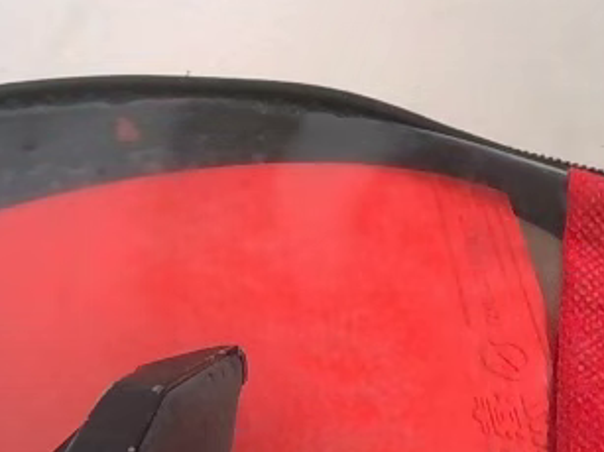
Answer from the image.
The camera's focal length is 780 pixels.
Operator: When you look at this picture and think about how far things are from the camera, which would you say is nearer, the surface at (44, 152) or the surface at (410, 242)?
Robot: The surface at (410, 242).
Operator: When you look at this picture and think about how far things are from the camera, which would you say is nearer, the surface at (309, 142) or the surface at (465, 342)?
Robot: The surface at (465, 342).
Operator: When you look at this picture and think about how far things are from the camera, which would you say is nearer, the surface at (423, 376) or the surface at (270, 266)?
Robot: The surface at (423, 376).
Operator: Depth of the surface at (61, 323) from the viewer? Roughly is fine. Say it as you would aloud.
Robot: One hundred twenty-eight millimetres.
